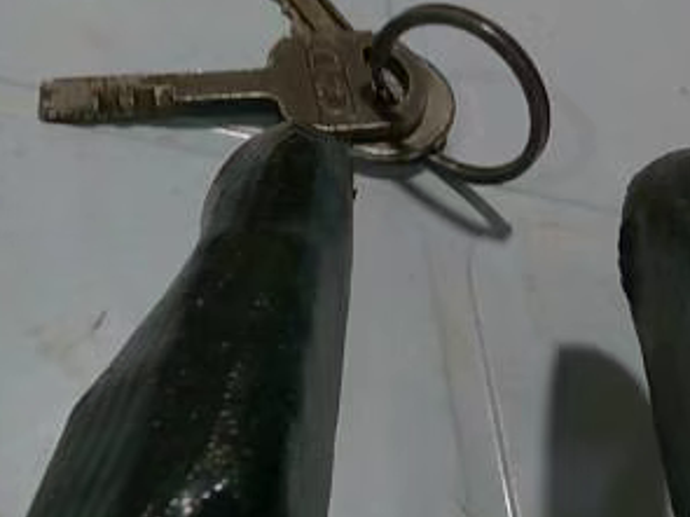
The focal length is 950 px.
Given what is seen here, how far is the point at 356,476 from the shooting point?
10.4 centimetres

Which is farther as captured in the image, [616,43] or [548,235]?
[616,43]

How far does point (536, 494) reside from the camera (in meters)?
0.107

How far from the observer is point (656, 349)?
99 mm

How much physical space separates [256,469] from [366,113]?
0.074 metres

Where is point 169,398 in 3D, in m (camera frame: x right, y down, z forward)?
(-0.012, 0.010, 0.070)

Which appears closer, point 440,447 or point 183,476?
point 183,476

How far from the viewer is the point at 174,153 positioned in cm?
12.4

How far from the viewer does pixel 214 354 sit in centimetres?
7.4

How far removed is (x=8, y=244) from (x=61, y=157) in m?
0.014

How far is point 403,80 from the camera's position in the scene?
0.134 metres

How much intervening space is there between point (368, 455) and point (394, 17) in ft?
0.238

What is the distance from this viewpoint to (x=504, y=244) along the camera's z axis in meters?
0.126

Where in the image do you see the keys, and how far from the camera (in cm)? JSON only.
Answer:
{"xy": [307, 78], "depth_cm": 13.2}

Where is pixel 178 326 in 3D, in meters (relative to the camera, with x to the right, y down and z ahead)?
(-0.013, 0.005, 0.080)

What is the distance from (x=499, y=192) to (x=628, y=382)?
3.1 centimetres

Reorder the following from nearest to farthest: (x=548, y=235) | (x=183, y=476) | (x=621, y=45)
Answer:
(x=183, y=476), (x=548, y=235), (x=621, y=45)

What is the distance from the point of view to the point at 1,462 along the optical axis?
0.322ft
